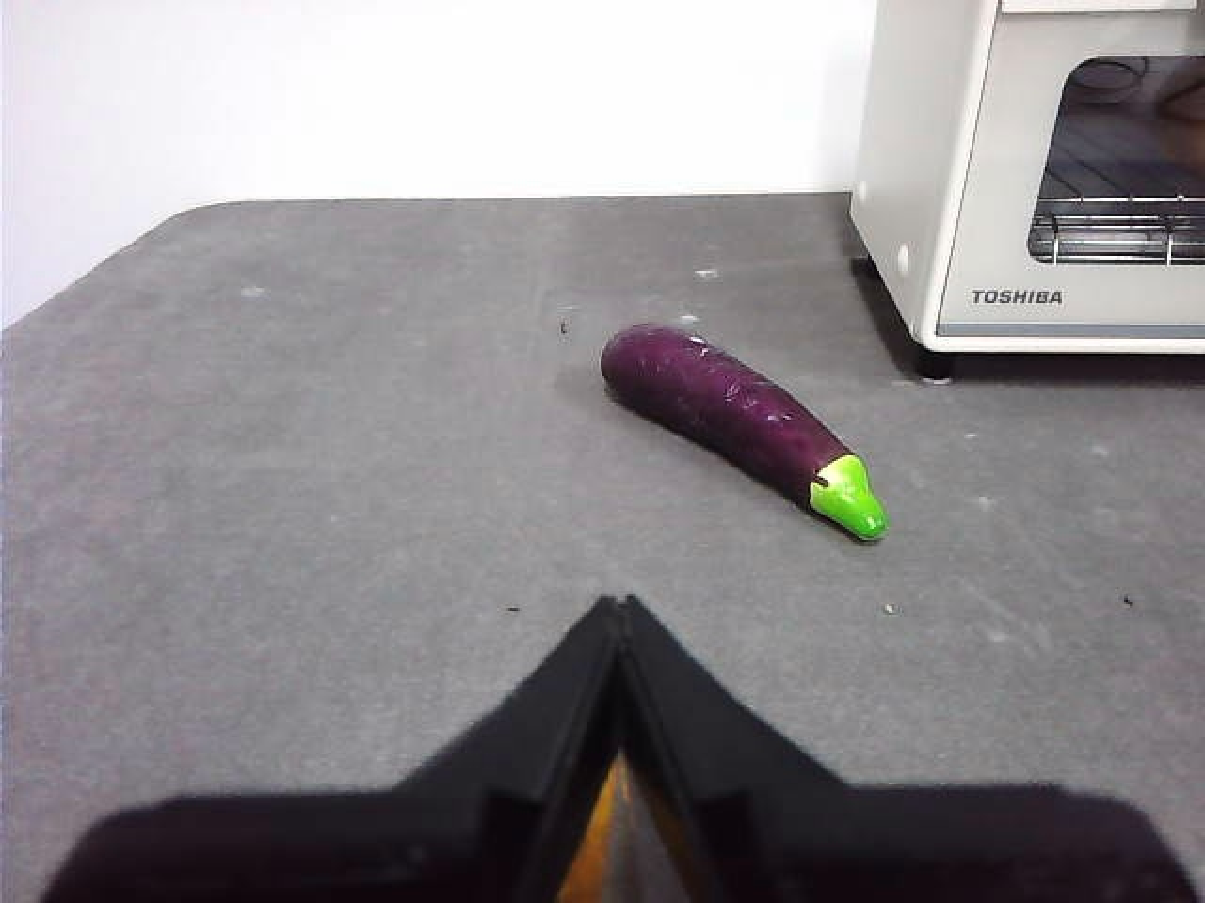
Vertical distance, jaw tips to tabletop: 12cm.
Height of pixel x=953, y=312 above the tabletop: 4cm.
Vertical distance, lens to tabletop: 21cm.
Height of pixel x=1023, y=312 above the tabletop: 4cm.
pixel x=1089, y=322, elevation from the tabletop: 4cm.
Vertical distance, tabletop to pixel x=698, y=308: 0cm.
